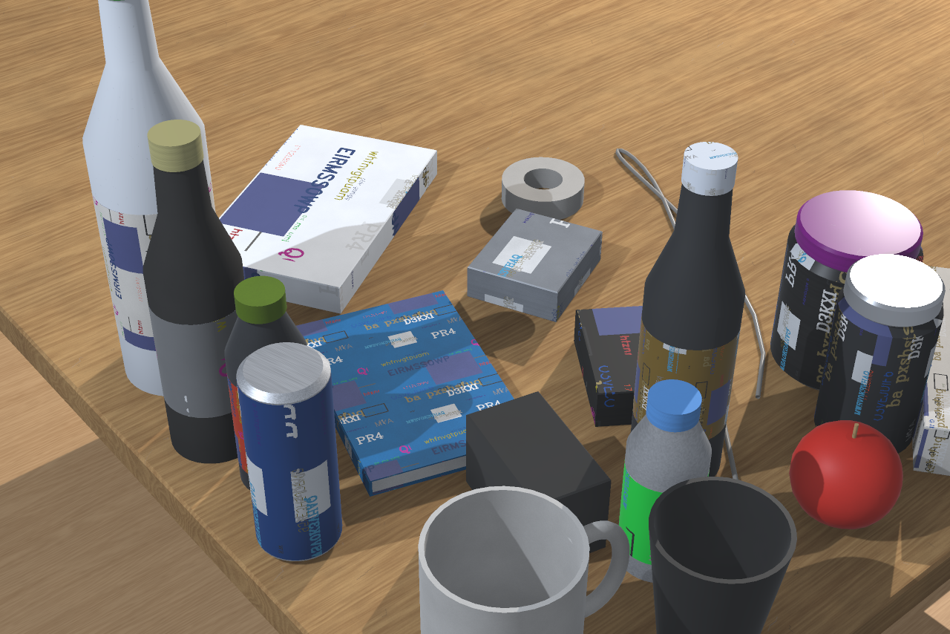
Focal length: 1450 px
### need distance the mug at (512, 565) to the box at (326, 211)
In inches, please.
~16.1 inches

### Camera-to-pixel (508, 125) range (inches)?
~50.8 inches

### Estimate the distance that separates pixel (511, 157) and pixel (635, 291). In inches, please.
~8.4 inches

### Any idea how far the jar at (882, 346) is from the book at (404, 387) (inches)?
~12.4 inches

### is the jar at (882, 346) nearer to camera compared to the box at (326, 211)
Yep

